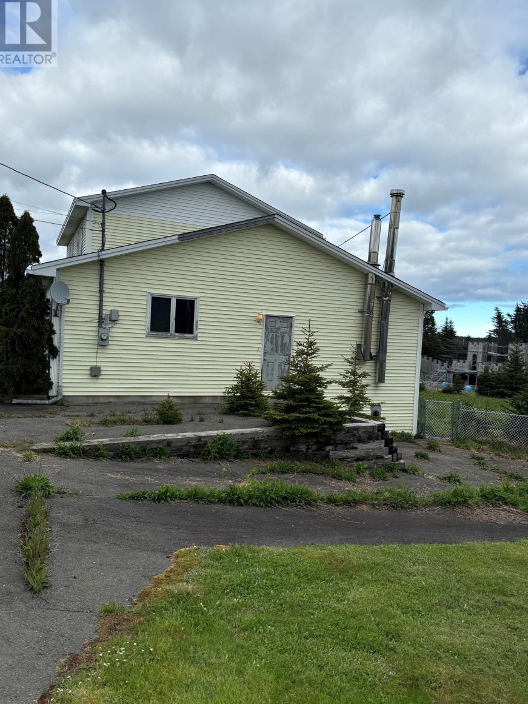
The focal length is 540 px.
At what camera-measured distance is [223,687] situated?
294 centimetres

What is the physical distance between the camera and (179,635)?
134 inches

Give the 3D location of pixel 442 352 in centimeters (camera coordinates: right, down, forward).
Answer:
(1822, 0, 5525)

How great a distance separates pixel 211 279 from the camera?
14.3m

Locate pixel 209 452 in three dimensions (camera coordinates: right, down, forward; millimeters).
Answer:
(-865, 1586, 8581)

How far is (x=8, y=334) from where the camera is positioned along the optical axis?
12.2 metres

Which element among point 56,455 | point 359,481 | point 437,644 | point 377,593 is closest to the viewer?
point 437,644

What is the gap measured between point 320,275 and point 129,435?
8.96m

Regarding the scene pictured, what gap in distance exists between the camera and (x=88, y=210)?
16.1m

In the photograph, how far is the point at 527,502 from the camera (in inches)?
340

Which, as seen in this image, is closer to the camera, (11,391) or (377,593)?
(377,593)

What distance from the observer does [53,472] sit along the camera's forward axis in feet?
21.9

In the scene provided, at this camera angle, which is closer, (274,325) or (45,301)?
(45,301)

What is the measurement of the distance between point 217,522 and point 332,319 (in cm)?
1058

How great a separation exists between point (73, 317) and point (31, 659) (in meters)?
10.4

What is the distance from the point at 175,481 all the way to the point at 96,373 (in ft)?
20.9

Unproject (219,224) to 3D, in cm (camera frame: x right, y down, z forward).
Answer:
(-149, -424, 1799)

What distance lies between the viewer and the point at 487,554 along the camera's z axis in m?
5.84

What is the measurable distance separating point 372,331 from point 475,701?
13791 millimetres

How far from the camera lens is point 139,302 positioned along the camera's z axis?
44.0 feet

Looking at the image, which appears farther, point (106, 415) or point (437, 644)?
point (106, 415)

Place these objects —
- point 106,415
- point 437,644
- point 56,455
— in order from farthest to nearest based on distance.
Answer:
point 106,415
point 56,455
point 437,644

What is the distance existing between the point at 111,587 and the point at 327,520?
332cm
